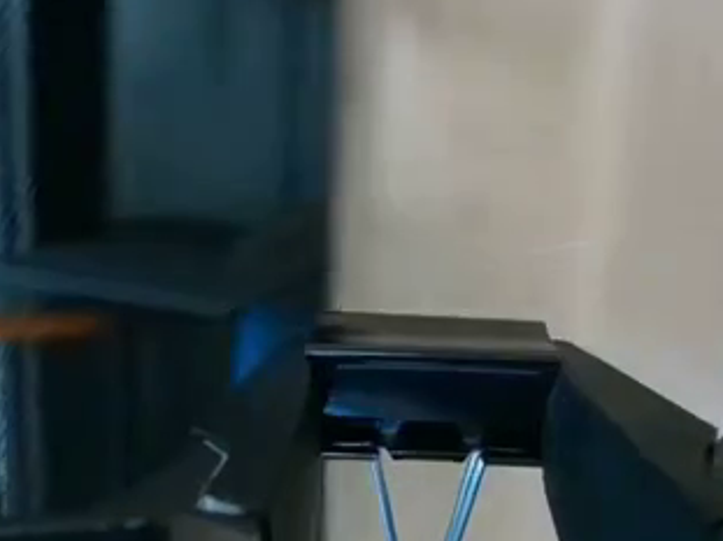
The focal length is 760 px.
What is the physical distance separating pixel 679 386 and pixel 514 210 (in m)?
0.064

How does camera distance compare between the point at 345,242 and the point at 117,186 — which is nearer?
the point at 345,242

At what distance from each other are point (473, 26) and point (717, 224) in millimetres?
82

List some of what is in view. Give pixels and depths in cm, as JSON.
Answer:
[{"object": "black binder clip", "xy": [433, 405], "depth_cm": 9.7}, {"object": "organizer", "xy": [138, 82], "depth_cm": 24.9}]

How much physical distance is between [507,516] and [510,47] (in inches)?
5.36

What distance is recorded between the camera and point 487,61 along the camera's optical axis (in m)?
0.203

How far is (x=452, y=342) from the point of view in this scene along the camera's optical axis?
9.8 centimetres

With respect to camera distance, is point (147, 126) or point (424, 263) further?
point (147, 126)

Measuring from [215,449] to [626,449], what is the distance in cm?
4.1

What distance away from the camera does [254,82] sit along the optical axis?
0.758 ft

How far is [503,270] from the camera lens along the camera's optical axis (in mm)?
212

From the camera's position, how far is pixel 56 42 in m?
0.241

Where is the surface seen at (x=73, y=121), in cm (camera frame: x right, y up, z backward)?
(-9.4, 4.9, -24.8)

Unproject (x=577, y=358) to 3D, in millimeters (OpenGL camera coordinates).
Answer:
(29, -12, -99)

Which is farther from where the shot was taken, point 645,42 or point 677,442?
point 645,42

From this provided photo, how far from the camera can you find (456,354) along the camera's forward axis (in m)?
0.096

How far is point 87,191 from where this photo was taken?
255mm

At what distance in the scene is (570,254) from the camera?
20.3 centimetres
